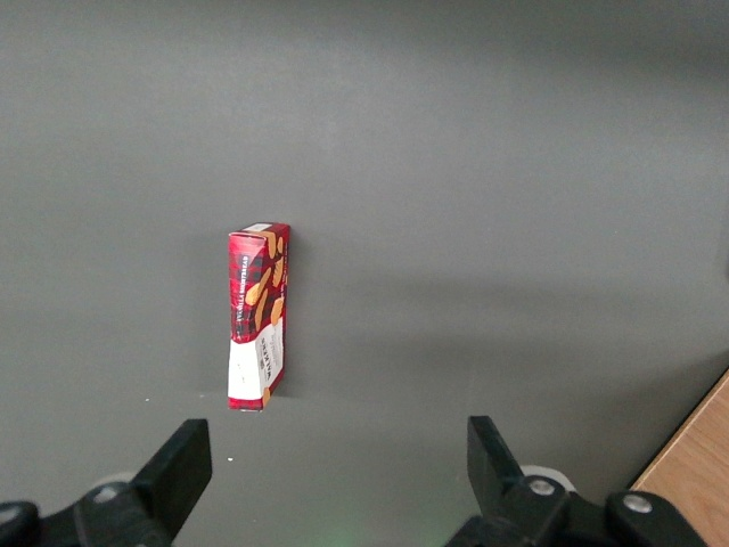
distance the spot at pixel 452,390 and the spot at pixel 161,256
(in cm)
41.0 cm
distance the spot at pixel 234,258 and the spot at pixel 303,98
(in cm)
19.7 cm
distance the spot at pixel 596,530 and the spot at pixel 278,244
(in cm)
44.4 cm
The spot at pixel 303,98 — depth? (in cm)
49.7 cm
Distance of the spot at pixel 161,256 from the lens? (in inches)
21.3 in
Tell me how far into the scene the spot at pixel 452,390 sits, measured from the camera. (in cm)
59.1 cm
